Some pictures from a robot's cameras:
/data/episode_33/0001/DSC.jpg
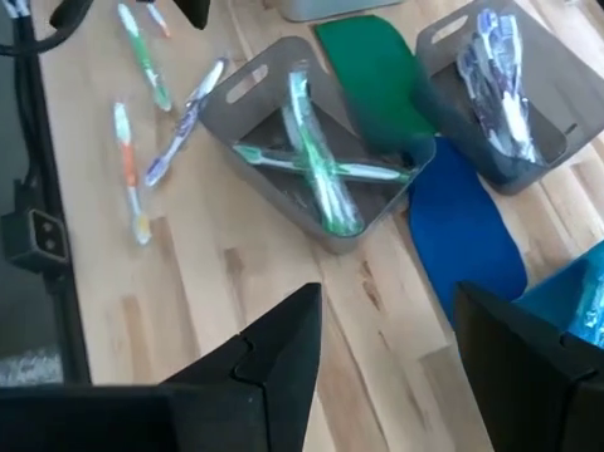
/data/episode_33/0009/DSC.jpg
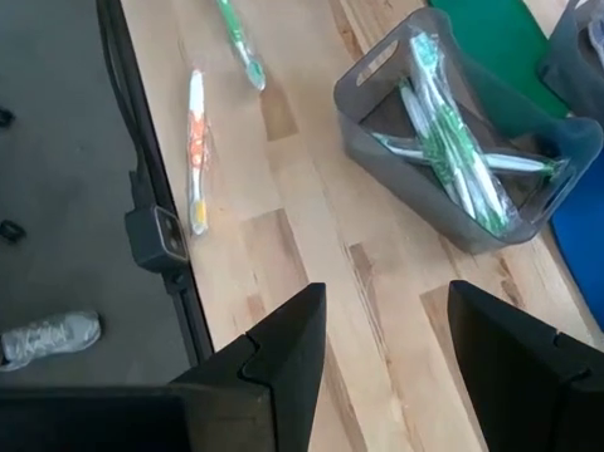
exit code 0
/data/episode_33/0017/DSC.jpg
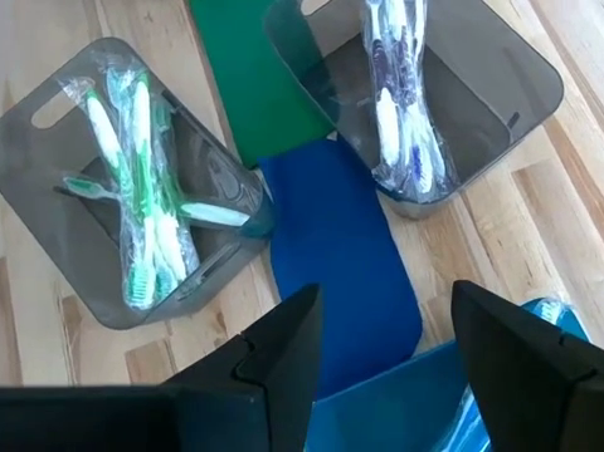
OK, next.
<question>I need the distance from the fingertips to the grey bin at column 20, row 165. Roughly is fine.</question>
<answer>352 mm</answer>
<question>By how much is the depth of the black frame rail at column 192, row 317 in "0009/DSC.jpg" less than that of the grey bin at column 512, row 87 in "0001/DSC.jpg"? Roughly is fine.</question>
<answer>59 mm</answer>
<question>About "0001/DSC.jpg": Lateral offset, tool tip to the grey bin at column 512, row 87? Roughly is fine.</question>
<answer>Right: 149 mm</answer>
